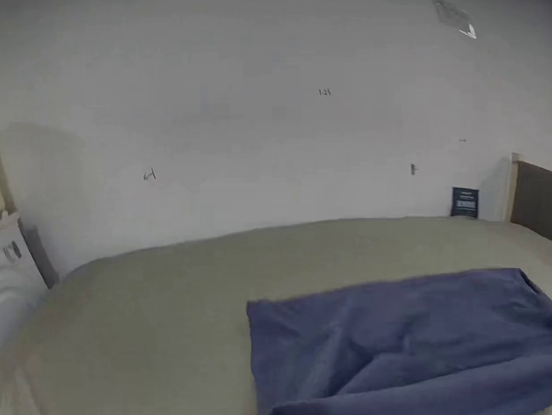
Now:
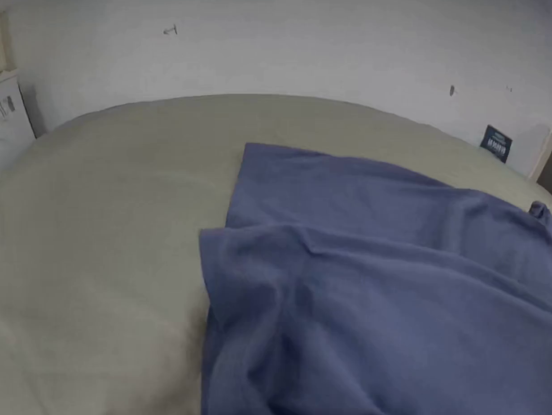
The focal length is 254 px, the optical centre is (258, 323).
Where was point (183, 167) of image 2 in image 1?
[194, 389]
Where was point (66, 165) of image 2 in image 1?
[87, 356]
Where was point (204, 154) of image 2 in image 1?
[208, 367]
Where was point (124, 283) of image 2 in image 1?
out of view
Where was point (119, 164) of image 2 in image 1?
[138, 375]
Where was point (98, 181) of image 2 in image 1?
[126, 398]
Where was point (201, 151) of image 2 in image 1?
[205, 362]
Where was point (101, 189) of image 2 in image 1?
[131, 409]
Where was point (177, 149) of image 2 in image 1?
[184, 356]
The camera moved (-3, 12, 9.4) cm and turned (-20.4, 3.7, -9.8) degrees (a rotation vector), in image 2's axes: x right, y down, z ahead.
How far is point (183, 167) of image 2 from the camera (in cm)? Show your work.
Match in image 1: (194, 389)
Lens distortion: too large to triangulate
Estimated depth: about 23.2 cm
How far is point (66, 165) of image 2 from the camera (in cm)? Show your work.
Match in image 1: (87, 356)
Lens distortion: too large to triangulate
Estimated depth: about 28.2 cm
